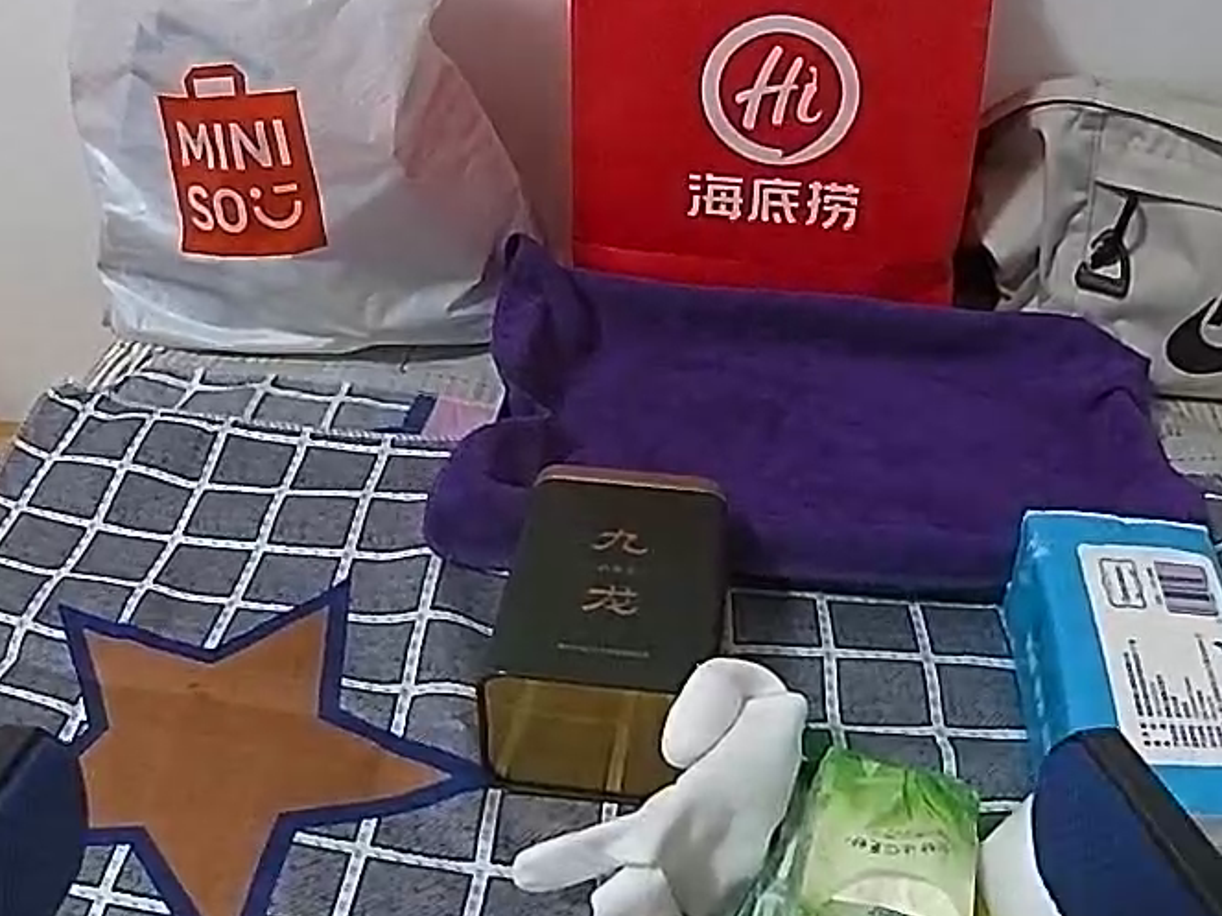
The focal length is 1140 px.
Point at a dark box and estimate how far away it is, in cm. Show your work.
Location: (616, 585)
Endpoints: (500, 607), (710, 657)
Size in the image = √((710 − 500)² + (657 − 607)²) = 216 px
True size ≈ 7.5 cm
Depth = focal length × true size / size in the image = 1140 × 7.5 / 216 = 39.6 cm
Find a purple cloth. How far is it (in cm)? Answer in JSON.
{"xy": [881, 443], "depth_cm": 57.2}
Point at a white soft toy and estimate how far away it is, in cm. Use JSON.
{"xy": [688, 852], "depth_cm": 31.8}
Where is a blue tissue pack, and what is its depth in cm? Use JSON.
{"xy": [1117, 610], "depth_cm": 39.2}
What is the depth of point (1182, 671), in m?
0.365
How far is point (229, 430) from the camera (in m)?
0.570
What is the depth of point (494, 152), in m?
0.621
